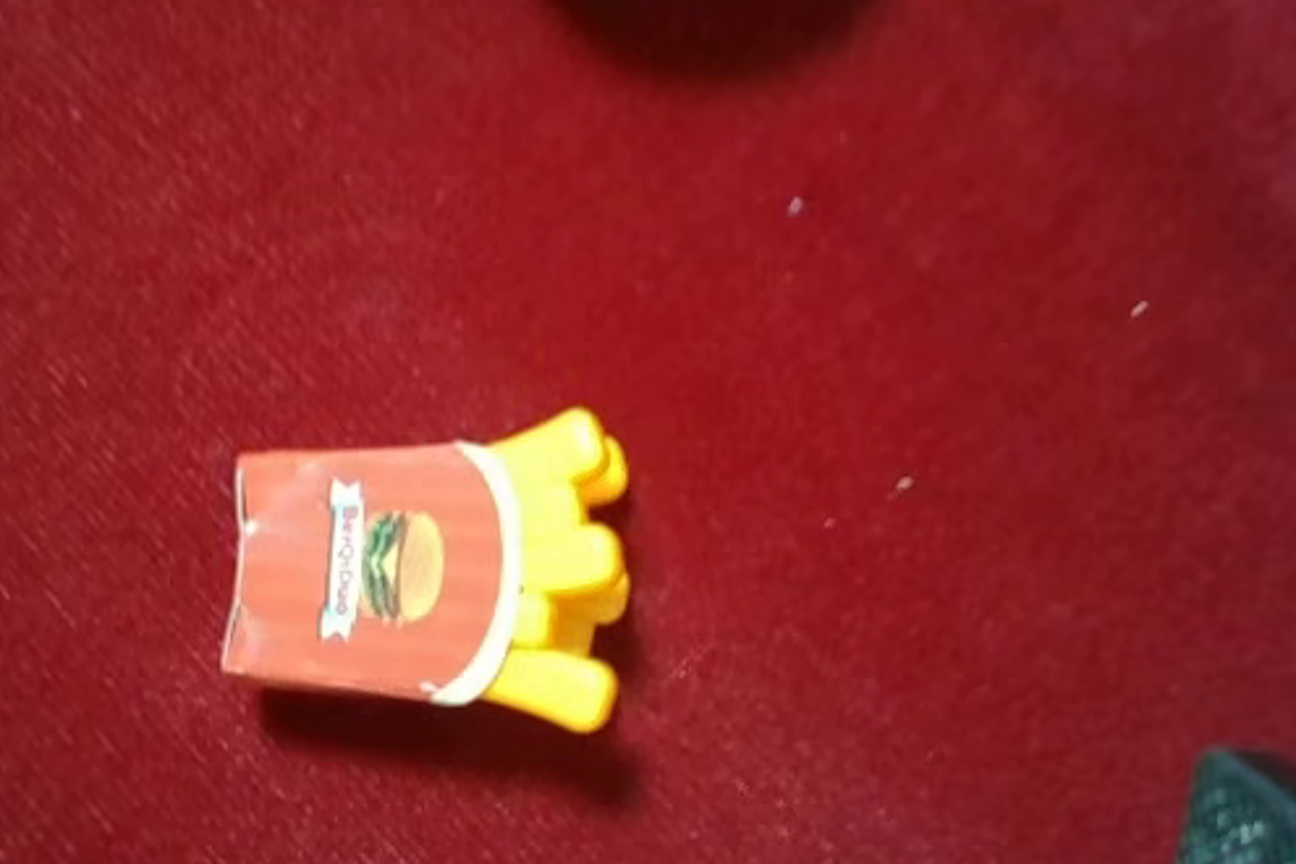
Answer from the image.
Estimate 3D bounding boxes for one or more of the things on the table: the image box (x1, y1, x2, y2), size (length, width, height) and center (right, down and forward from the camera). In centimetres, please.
toy french fries: [223, 408, 631, 733]; [6.3, 4.7, 3.4]; [-3.6, 2.3, 26.4] cm

